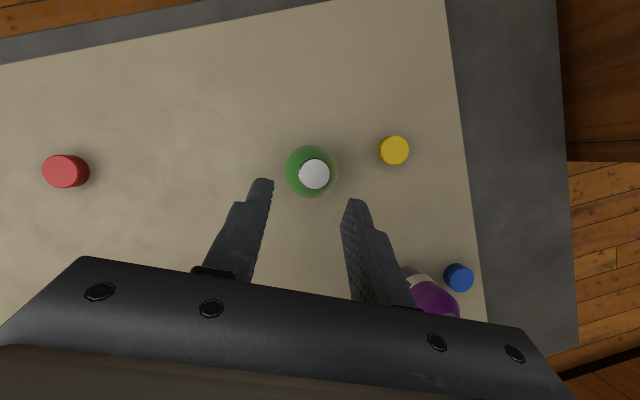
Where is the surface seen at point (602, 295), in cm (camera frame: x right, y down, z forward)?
(145.9, 49.3, 141.1)

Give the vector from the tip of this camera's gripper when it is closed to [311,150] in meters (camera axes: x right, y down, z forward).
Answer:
(0.000, -0.039, 0.051)

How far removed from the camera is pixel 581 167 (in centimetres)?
127.8

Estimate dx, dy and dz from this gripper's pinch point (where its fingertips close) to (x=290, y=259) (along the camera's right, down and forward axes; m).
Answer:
(-0.025, 0.061, 0.138)

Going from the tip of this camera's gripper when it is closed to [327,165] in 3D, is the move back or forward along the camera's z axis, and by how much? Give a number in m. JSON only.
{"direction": "forward", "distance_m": 0.035}

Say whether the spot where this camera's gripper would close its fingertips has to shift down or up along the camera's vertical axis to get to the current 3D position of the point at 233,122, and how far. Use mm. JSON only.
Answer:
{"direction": "up", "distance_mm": 77}

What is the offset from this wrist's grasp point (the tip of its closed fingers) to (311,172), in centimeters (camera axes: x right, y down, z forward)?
(0.1, -2.1, 3.4)

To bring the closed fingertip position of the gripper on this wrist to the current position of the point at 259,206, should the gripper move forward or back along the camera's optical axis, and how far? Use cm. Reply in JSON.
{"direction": "back", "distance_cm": 3.4}

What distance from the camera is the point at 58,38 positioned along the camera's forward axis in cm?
24.2

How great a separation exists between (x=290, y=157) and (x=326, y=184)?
3.9cm

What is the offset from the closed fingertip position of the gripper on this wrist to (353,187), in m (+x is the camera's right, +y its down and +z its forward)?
(0.042, -0.015, 0.134)

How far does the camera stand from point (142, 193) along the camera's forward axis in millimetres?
263

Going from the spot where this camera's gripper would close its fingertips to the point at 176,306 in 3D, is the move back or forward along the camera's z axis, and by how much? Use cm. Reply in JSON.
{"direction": "back", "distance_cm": 9.9}

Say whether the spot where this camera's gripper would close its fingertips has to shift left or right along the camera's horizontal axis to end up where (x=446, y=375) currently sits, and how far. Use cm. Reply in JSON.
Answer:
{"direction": "right", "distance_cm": 3.2}

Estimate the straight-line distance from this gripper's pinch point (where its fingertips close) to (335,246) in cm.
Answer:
15.2

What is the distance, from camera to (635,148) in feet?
0.895

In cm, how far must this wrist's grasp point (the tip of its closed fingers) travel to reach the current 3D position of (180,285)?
9.9

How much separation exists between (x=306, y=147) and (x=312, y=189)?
0.124 feet

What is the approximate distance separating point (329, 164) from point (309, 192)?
0.084 feet

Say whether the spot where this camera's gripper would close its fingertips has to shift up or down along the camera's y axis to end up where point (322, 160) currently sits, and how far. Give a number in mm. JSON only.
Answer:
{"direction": "up", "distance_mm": 29}
